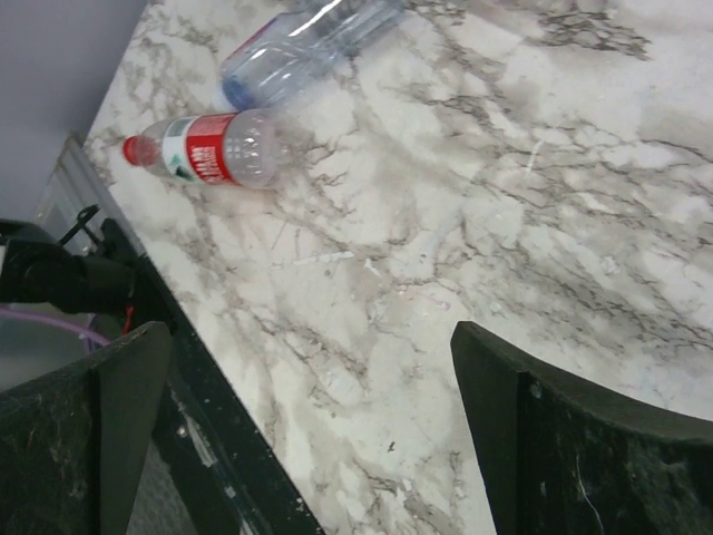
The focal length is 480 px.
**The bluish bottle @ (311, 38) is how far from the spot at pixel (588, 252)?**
10.2 inches.

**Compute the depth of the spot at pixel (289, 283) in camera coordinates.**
16.1 inches.

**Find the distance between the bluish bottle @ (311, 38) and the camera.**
14.9 inches.

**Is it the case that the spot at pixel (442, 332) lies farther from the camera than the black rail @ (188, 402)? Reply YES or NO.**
NO.

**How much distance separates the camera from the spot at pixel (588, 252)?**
11.1 inches.

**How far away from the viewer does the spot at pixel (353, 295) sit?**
14.6 inches.

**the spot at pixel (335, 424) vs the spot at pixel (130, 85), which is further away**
The spot at pixel (130, 85).

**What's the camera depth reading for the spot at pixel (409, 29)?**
14.4 inches.

